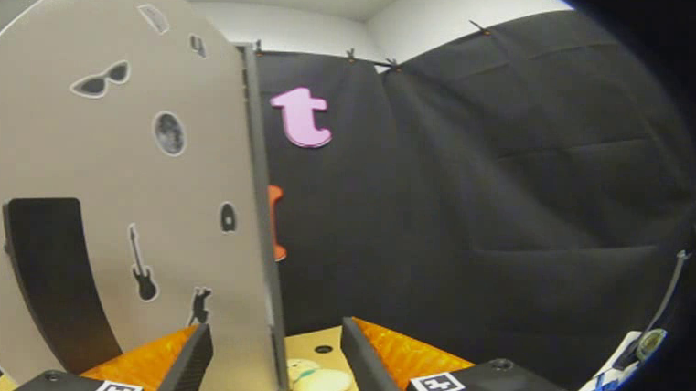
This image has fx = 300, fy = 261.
Estimate the distance between the camera and pixel <494, 389>.
A) 68 millimeters B) 110 millimeters
Answer: A
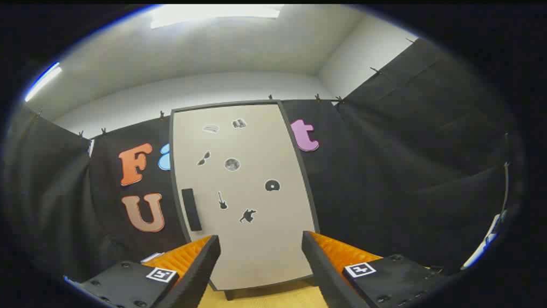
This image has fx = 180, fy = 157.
Estimate the distance between the camera and pixel <124, 220>.
A) 829 millimeters B) 1288 millimeters C) 344 millimeters D) 534 millimeters
Answer: A
